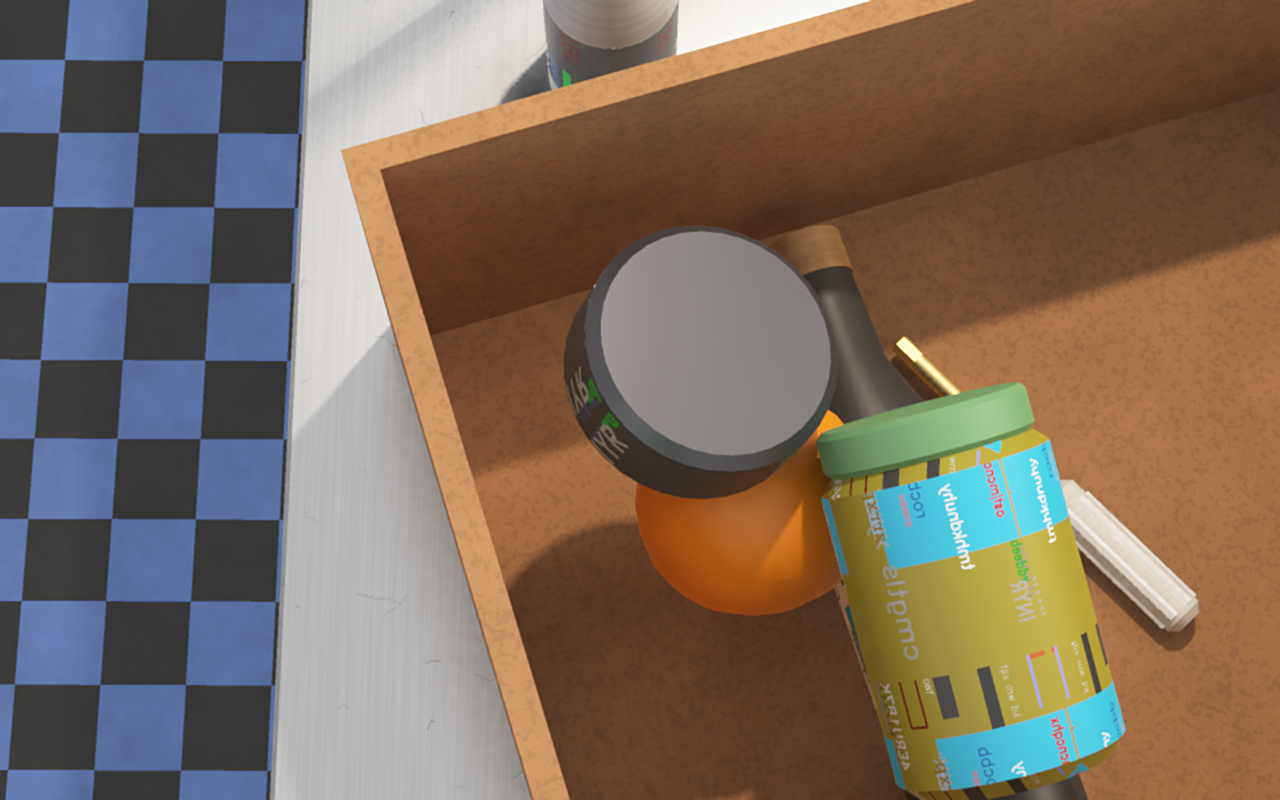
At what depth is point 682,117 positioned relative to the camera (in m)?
0.831

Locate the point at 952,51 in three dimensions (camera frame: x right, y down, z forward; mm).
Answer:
(107, -119, 849)

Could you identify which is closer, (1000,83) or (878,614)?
(878,614)

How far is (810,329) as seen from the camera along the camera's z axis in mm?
801

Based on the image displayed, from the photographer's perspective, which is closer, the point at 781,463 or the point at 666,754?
the point at 781,463

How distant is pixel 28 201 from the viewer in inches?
69.65

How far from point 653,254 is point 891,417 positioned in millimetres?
92

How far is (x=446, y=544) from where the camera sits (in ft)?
3.062

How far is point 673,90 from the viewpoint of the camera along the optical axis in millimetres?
808

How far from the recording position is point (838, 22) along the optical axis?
0.811 meters

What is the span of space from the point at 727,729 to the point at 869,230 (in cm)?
20.4

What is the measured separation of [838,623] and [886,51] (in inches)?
8.64

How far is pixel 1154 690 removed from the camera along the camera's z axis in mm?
914

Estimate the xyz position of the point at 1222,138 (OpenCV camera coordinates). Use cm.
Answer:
(23.0, -10.3, 98.1)

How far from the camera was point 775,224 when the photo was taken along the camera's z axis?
956 mm

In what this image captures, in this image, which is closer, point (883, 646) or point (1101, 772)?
point (883, 646)

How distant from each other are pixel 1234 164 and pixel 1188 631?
19.0 centimetres

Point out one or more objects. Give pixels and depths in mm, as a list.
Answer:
- can (700, 362): 785 mm
